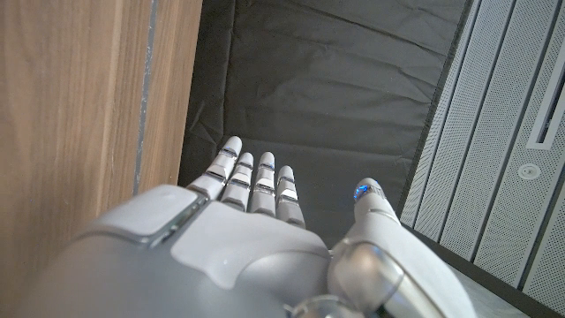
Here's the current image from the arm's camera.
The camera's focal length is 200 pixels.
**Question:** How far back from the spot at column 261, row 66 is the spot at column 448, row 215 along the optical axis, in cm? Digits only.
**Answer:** 68.7

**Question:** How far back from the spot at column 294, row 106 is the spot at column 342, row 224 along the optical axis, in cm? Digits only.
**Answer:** 15.6

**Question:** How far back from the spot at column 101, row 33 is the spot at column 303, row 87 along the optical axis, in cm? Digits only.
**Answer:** 41.3

